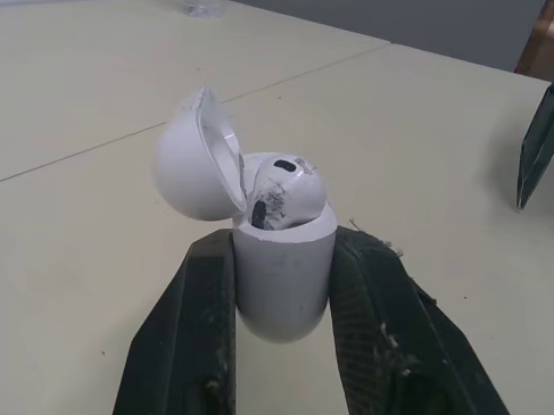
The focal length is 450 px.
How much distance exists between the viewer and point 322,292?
86mm

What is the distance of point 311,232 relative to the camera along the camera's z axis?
0.264ft

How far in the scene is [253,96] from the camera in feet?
1.40

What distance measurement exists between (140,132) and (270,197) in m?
0.28

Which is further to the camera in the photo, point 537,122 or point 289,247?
point 537,122

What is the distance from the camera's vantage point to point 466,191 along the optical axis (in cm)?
32.9

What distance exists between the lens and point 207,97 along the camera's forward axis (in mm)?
86

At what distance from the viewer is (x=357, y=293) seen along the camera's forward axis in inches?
2.85

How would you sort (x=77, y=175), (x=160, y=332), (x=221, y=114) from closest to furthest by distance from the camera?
1. (x=160, y=332)
2. (x=221, y=114)
3. (x=77, y=175)

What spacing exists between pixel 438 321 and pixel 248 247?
3.3 centimetres

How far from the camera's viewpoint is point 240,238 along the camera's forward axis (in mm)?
82

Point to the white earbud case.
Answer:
[279,274]

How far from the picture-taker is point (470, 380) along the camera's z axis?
61 millimetres

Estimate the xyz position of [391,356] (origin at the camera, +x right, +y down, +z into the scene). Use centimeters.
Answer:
(1.6, 2.0, 6.3)

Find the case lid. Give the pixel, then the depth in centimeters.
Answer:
(193,156), 7.6 centimeters

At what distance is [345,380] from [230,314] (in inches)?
0.96

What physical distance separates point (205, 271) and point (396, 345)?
0.03 metres

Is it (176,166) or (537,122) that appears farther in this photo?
(537,122)

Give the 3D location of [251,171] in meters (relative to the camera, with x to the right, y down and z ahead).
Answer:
(-0.005, -0.007, 0.087)
